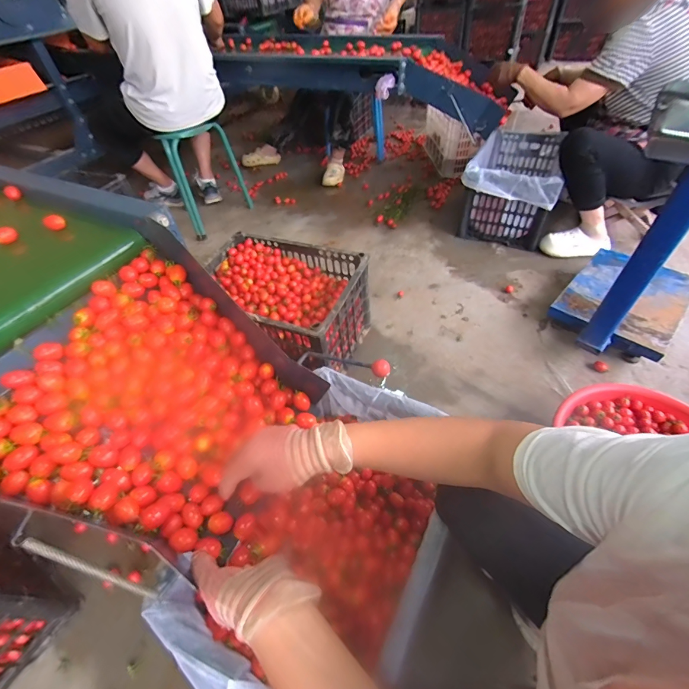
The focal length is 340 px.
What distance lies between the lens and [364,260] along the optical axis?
3.223ft

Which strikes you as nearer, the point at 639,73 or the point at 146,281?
the point at 146,281

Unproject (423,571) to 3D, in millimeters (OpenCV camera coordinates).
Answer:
(110, 318, 481)

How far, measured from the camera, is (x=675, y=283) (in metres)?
1.083

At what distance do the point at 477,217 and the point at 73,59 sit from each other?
85.22 inches

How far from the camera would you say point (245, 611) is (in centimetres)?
31.1

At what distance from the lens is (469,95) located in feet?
3.900

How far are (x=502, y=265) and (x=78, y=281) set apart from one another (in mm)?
1307

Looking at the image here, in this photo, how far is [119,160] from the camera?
164.1 cm

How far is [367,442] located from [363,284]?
66.1 centimetres

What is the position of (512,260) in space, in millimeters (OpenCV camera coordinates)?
(652, -327, 1333)

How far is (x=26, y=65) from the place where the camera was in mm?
1587

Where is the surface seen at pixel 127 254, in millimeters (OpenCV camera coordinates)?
(-363, -151, 574)

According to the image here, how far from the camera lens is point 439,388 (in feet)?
3.315

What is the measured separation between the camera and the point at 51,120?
182.3 cm

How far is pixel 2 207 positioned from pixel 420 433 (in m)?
0.937

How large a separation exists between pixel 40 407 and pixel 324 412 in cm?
49.2

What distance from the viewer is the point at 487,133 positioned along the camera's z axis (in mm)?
1267

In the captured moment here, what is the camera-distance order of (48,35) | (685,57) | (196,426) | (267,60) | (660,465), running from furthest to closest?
(48,35) → (267,60) → (685,57) → (196,426) → (660,465)

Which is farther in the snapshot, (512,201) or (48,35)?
(48,35)

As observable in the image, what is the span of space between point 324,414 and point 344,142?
1.544 meters

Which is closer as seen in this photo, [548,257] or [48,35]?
[548,257]

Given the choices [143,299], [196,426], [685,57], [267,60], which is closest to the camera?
[196,426]
